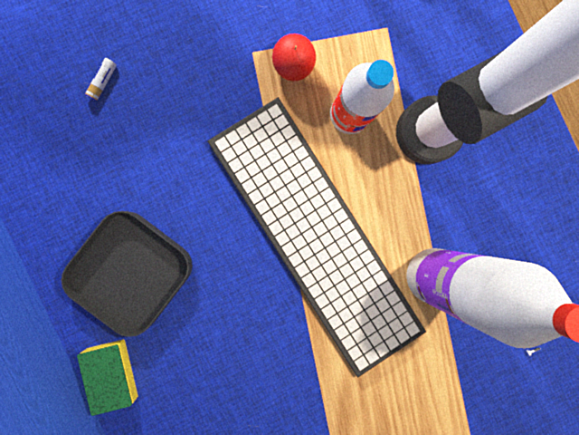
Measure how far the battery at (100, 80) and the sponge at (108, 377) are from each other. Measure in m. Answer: 0.442m.
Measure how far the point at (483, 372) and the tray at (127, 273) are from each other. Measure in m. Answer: 0.587m.
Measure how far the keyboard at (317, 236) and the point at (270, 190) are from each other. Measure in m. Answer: 0.102m.
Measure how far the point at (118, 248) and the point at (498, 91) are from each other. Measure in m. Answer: 0.549m.
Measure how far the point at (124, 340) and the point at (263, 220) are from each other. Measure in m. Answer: 0.283m.
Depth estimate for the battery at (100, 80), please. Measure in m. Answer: 0.615m.
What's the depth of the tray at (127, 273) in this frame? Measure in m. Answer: 0.628m.
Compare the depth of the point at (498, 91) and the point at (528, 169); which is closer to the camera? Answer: The point at (498, 91).
